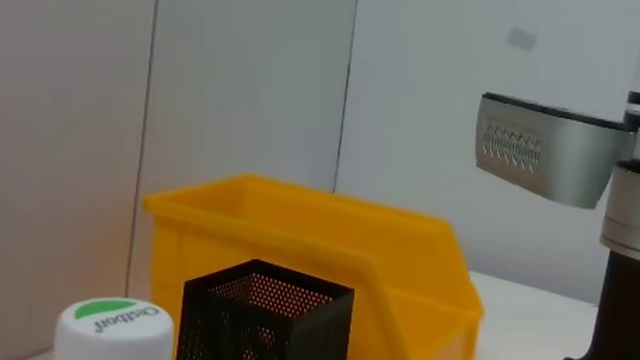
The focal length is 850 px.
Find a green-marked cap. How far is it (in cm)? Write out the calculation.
Position in the image: (115, 339)
Edges: (53, 345), (171, 345)
Apparent size = 171 - 53 = 118 px
Actual size ~ 3.1 cm
Depth = focal length * actual size / apparent size = 850 * 3.1 / 118 = 22.3 cm
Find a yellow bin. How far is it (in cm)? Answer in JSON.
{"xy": [320, 248], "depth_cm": 54.2}
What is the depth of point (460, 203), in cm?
100.7
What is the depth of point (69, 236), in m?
0.626
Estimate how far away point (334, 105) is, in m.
1.034
